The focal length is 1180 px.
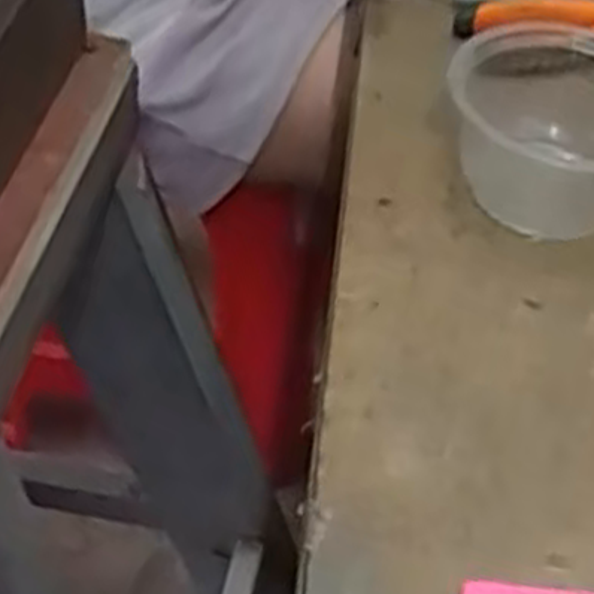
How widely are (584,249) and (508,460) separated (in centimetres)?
14.2

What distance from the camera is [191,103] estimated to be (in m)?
0.94

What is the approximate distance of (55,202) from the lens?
2.108ft

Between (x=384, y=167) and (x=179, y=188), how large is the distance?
0.41 m

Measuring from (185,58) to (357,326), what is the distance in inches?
18.41

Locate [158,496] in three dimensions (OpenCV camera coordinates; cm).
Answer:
(-12.2, 17.7, 104.5)

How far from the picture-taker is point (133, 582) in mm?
1229

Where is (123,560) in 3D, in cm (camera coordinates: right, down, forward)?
(-18.0, 27.4, 122.4)

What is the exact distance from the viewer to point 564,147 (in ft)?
2.02

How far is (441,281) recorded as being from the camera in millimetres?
549

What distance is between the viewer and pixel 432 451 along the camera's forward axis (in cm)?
47.7

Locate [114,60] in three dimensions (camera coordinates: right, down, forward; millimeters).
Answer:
(-107, -139, 726)

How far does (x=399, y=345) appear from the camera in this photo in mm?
518

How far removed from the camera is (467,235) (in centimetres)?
57.3

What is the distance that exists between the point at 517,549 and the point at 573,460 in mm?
53

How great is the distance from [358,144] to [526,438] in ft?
0.65

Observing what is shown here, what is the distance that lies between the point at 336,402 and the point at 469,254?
118mm

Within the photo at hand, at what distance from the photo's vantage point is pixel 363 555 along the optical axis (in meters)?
0.44

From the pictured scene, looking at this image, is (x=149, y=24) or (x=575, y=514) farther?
(x=149, y=24)
